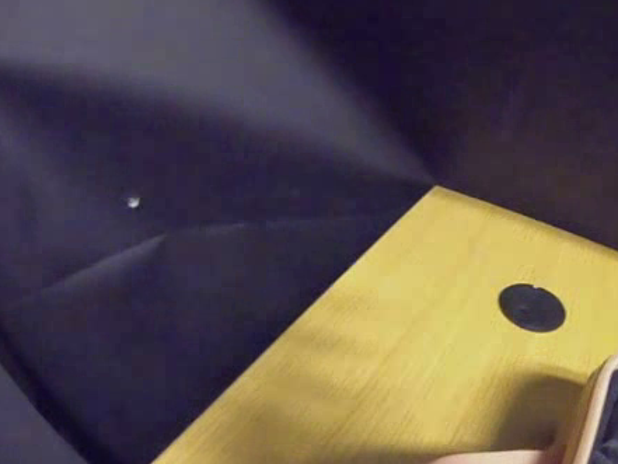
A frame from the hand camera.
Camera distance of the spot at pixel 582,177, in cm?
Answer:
It's 32.3 centimetres away.
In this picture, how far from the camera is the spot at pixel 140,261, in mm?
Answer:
421 millimetres from the camera.
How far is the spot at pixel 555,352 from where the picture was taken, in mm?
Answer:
Roughly 260 millimetres from the viewpoint.
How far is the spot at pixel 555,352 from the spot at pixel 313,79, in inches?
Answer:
They're about 12.4 inches apart.
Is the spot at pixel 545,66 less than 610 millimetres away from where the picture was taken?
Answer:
Yes
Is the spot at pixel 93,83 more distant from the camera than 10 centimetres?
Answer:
Yes
